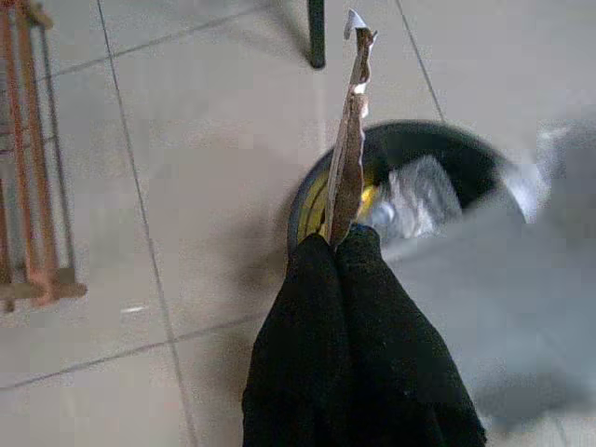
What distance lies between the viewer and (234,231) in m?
0.639

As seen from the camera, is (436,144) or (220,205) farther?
(220,205)

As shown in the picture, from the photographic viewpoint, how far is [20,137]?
638 mm

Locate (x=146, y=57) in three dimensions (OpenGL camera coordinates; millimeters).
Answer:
(-289, 314, -702)

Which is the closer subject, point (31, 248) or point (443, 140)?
point (443, 140)

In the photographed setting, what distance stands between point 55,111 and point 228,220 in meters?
0.399

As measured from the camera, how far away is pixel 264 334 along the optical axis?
6.5 cm

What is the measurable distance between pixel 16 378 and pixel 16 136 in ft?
1.352

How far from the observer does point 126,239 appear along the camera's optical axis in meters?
0.654

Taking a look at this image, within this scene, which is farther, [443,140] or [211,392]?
[211,392]

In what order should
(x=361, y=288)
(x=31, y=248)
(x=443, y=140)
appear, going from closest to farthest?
1. (x=361, y=288)
2. (x=443, y=140)
3. (x=31, y=248)

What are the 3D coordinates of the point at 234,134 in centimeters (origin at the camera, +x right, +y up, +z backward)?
(-11.7, 15.8, -66.6)

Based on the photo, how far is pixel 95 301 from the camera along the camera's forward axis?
0.642 meters

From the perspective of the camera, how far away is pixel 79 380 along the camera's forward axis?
626mm

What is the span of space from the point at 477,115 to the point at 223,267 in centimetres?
50.8

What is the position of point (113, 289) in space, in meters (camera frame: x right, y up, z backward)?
(-0.322, -0.113, -0.643)

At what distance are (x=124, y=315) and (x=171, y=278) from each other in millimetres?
101

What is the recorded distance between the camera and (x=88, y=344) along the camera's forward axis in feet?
2.076

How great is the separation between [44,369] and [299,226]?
1.774 feet

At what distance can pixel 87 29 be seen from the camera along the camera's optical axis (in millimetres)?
719

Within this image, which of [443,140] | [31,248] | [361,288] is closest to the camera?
[361,288]

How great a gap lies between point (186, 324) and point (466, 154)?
493mm

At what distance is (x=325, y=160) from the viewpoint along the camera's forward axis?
1.373ft
